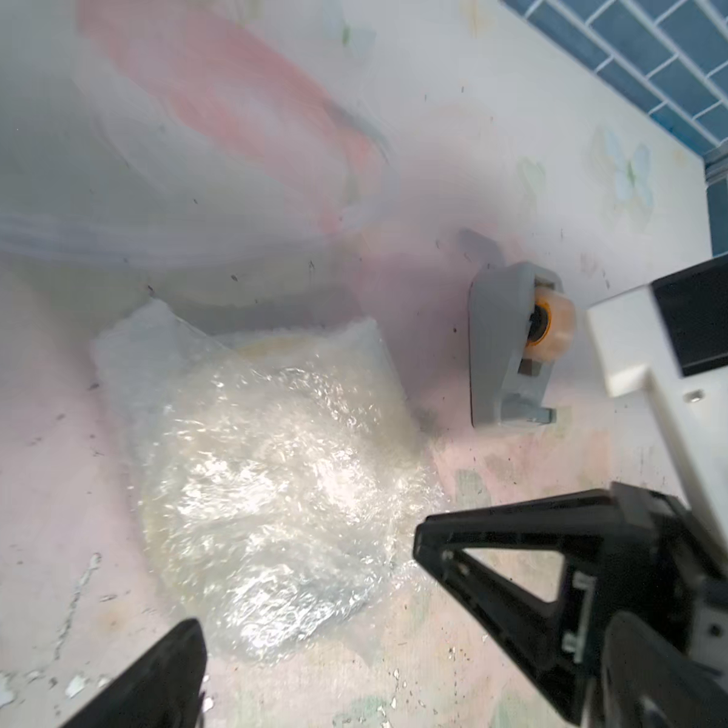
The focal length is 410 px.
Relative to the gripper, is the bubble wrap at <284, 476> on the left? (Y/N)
Y
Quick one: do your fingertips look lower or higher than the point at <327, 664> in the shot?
higher
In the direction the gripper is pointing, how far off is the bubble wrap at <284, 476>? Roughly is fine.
0.11 m
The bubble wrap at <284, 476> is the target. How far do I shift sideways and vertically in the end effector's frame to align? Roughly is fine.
left: 0.07 m, down: 0.06 m
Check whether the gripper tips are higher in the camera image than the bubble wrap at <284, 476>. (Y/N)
N
